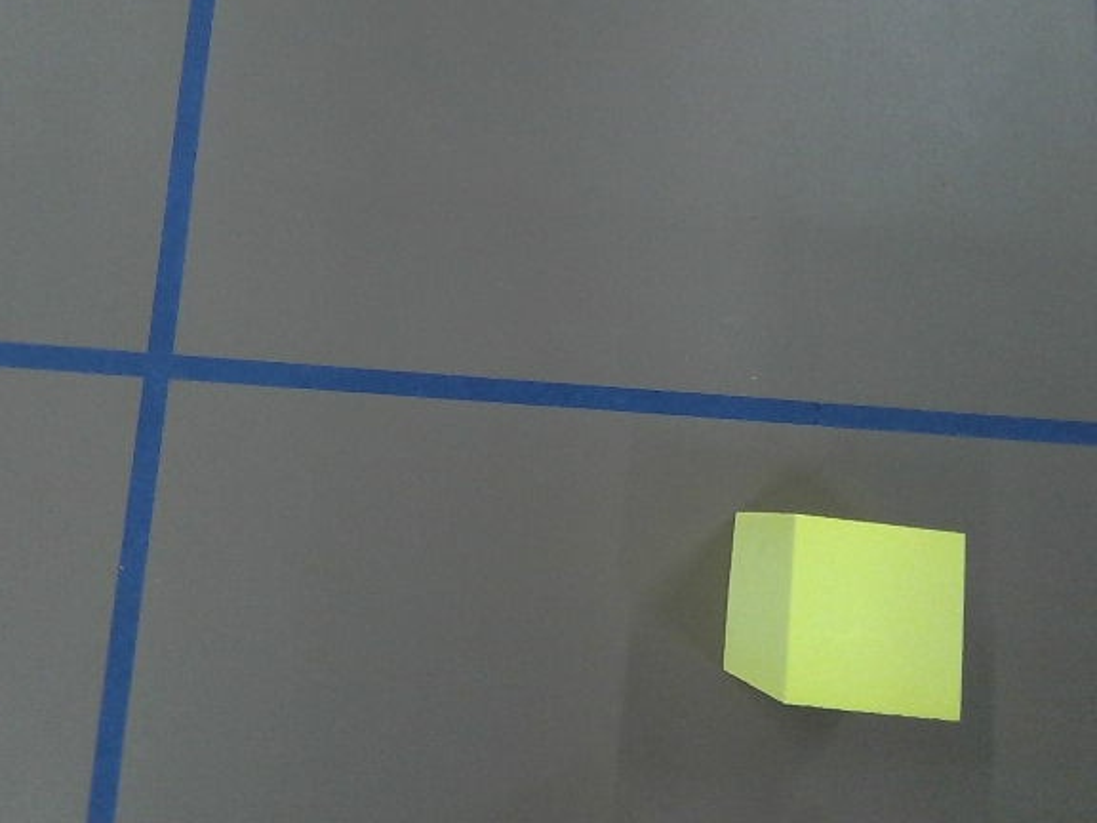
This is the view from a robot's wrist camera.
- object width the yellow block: 81 mm
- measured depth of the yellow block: 296 mm
